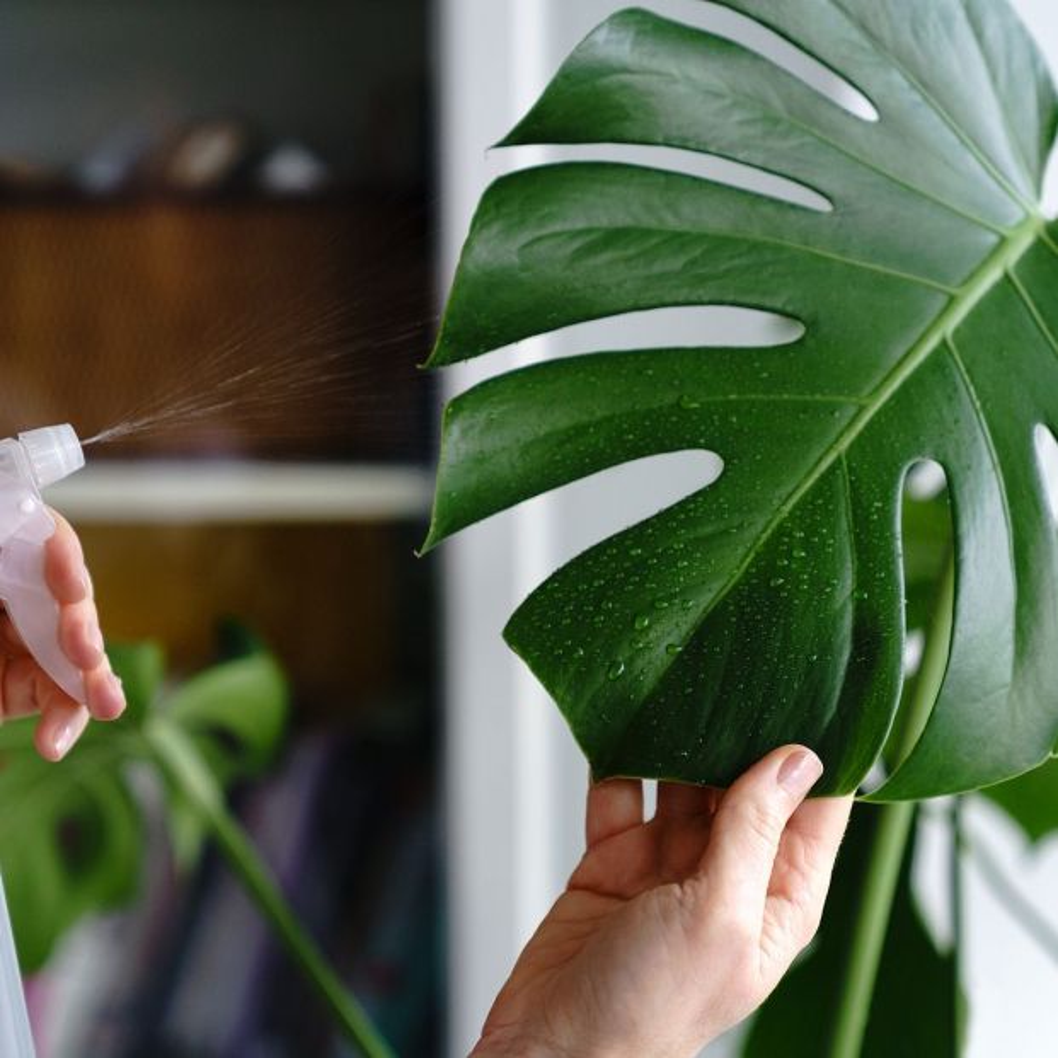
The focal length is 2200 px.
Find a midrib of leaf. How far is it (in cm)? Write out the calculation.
Location: (888, 392)
Edges: (646, 695), (1038, 218)
Span in pixels = √((1038 - 646)² + (695 - 218)²) = 617 px
Actual span ≈ 25.4 cm
Depth = focal length · actual span / span in pixels = 2200 · 25.4 / 617 = 90.6 cm
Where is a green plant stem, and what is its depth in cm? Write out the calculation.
Location: (958, 915)
Edges: (954, 799), (961, 1052)
Span in pixels = √((961 - 954)² + (1052 - 799)²) = 253 px
Actual span ≈ 12.7 cm
Depth = focal length · actual span / span in pixels = 2200 · 12.7 / 253 = 110.4 cm
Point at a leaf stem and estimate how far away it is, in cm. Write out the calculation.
Location: (259, 883)
Edges: (154, 723), (379, 1057)
Span in pixels = √((379 - 154)² + (1057 - 723)²) = 403 px
Actual span ≈ 20.5 cm
Depth = focal length · actual span / span in pixels = 2200 · 20.5 / 403 = 111.9 cm
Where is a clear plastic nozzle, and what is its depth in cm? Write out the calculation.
Location: (51, 454)
Edges: (28, 430), (72, 472)
Span in pixels = √((72 - 28)² + (472 - 430)²) = 61 px
Actual span ≈ 2.4 cm
Depth = focal length · actual span / span in pixels = 2200 · 2.4 / 61 = 86.6 cm
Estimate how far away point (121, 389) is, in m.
1.667
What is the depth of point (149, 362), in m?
1.662
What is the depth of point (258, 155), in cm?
164.3
